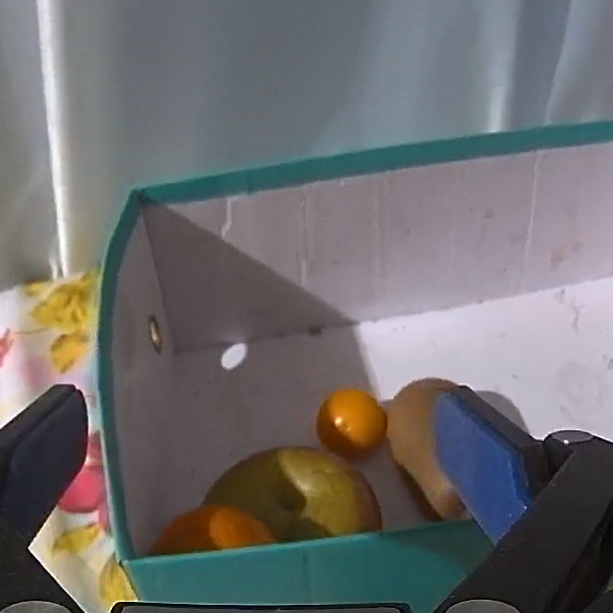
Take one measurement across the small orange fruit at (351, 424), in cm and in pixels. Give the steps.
True size ≈ 3.2 cm
Edges: (315, 424), (386, 424)
Size in pixels = 386 − 315 = 71 px
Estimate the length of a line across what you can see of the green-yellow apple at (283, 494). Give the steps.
True size ≈ 6.1 cm
Edges: (204, 505), (368, 484)
Size in pixels = √((368 − 204)² + (505 − 484)²) = 165 px
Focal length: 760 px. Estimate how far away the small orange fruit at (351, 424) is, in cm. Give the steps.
Depth = focal length × true size ÷ size in pixels = 760 × 3.2 ÷ 71 = 34.3 cm
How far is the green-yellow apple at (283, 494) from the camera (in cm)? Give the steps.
Depth = focal length × true size ÷ size in pixels = 760 × 6.1 ÷ 165 = 28.1 cm
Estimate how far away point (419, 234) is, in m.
0.388
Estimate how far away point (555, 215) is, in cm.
39.3
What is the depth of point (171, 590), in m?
0.194
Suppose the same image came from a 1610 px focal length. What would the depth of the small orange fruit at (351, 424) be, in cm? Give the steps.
Depth = focal length × true size ÷ size in pixels = 1610 × 3.2 ÷ 71 = 72.6 cm
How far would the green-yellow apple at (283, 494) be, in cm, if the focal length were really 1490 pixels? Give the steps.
Depth = focal length × true size ÷ size in pixels = 1490 × 6.1 ÷ 165 = 55.1 cm
